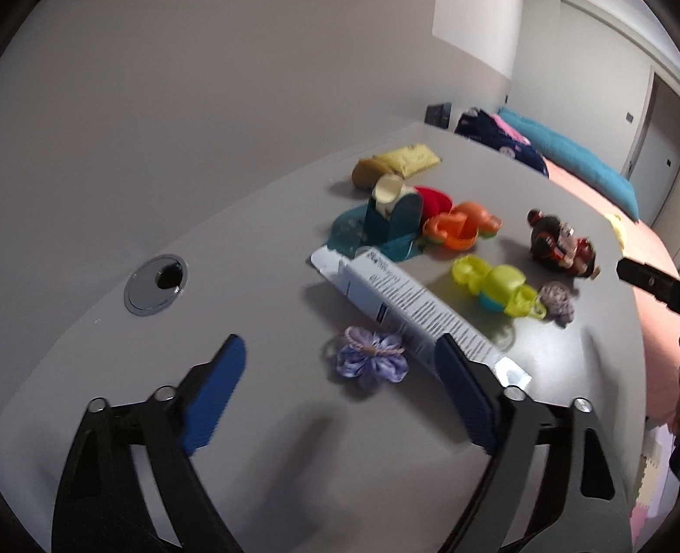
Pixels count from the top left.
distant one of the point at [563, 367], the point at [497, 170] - The point at [497, 170]
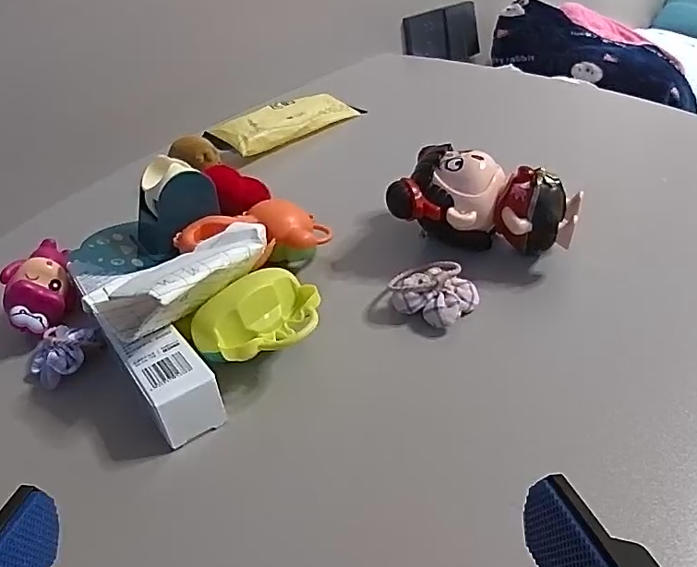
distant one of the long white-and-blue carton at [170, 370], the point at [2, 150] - The point at [2, 150]
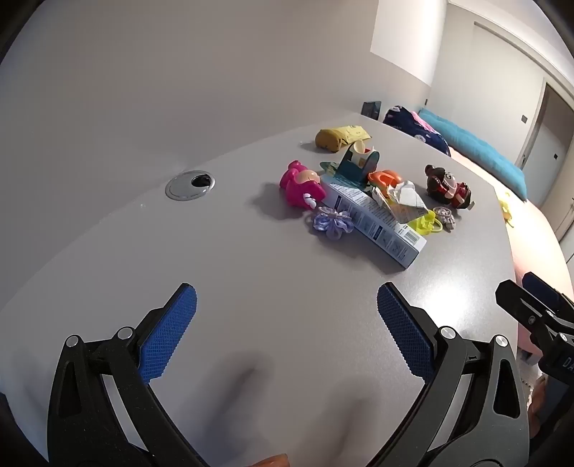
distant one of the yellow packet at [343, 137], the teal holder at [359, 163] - The yellow packet
